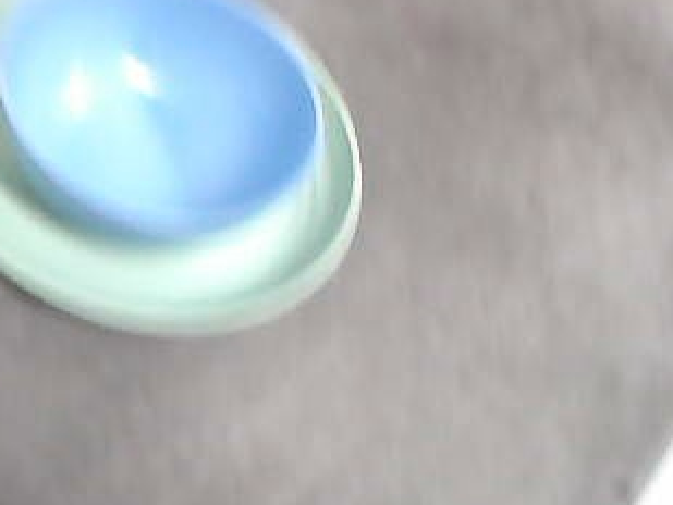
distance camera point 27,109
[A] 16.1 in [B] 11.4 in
[A] 16.1 in
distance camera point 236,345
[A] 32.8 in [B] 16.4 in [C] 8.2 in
[B] 16.4 in
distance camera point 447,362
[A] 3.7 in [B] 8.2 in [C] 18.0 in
[C] 18.0 in
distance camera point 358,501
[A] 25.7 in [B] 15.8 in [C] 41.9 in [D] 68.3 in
[B] 15.8 in
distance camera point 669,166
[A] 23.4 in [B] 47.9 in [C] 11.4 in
[A] 23.4 in
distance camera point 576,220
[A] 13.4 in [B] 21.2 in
[B] 21.2 in
